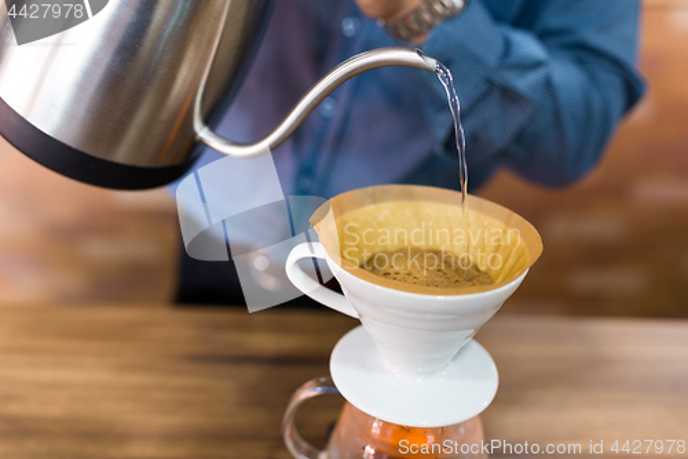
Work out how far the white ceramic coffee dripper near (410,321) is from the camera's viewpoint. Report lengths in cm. Approximately 40cm.
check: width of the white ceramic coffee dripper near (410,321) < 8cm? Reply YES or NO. NO.
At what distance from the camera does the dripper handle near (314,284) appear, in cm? Somewhere near 44cm.
